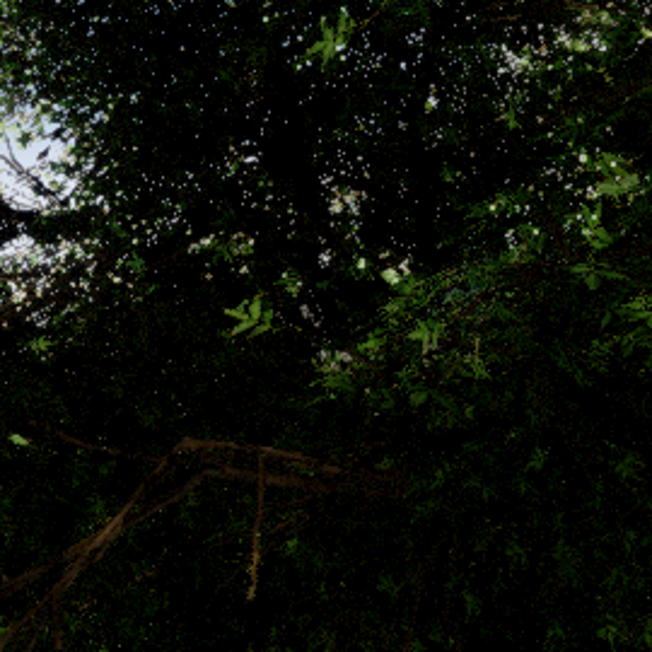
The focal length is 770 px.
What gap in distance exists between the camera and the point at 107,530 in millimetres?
933

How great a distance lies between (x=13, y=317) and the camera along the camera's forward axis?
3.50 metres

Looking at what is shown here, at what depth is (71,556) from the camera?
0.90 metres

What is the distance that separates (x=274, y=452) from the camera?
1331 mm
